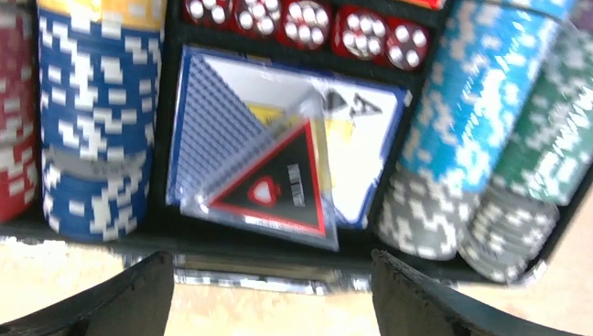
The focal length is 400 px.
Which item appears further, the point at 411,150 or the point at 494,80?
the point at 411,150

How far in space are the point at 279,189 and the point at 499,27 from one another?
0.325 feet

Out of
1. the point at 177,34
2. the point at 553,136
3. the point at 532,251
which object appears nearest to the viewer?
the point at 177,34

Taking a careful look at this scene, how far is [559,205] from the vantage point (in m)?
0.185

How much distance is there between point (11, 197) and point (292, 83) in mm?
113

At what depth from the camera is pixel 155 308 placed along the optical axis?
11.5cm

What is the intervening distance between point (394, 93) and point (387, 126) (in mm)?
14

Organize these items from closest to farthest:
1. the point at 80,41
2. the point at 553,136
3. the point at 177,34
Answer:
1. the point at 80,41
2. the point at 177,34
3. the point at 553,136

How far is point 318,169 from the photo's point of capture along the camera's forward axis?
16.2 cm

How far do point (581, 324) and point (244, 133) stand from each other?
292 millimetres

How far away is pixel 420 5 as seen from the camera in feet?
0.513

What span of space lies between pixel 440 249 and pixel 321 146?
0.071 m

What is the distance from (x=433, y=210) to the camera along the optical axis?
0.556ft

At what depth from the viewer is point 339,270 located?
0.181m

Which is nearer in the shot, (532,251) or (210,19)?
(210,19)

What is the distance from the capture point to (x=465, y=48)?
0.152 m

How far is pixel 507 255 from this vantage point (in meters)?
0.189

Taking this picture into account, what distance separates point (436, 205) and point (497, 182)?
36mm

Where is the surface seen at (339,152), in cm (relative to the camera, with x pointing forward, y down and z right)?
(17.1, -0.6, 1.8)

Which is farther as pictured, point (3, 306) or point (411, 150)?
point (3, 306)

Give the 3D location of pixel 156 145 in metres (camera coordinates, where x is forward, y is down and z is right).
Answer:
(0.157, -0.009, -0.056)

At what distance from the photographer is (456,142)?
0.160m

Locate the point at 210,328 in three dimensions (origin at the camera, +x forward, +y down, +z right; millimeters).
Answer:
(232, 97, -52)
